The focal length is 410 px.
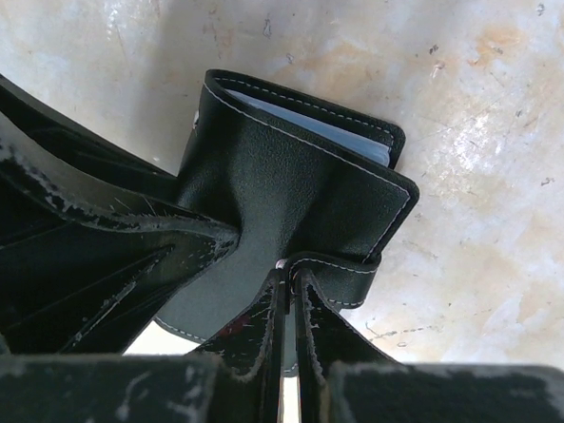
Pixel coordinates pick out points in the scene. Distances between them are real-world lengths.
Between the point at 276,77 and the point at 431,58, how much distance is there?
5.1 cm

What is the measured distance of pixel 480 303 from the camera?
162 mm

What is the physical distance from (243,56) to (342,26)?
1.36 inches

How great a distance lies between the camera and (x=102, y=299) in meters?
0.106

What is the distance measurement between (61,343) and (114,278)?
19mm

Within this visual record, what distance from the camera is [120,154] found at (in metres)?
0.125

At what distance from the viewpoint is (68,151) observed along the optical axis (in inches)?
4.31

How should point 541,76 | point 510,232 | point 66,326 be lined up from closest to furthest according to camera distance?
point 66,326, point 541,76, point 510,232

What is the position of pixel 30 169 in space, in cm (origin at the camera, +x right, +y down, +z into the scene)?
(-3.9, -0.6, 6.5)

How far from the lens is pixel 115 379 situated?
3.3 cm

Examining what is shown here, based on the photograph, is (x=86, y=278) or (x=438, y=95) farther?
(x=438, y=95)

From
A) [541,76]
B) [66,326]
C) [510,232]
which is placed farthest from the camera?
[510,232]

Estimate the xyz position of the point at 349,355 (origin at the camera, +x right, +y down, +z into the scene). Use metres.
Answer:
(0.012, 0.026, 0.073)

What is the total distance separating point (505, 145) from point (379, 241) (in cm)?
5.4

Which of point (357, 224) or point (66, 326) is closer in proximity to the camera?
point (66, 326)

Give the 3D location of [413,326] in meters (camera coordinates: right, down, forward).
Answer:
(0.057, 0.050, 0.173)

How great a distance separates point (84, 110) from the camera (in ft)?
0.532

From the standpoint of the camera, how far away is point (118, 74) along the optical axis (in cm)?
15.3

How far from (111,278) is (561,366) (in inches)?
7.11

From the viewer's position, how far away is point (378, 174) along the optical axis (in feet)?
0.427

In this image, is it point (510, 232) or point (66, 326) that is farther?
point (510, 232)

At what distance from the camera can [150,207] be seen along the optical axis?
105 mm

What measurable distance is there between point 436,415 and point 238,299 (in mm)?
142
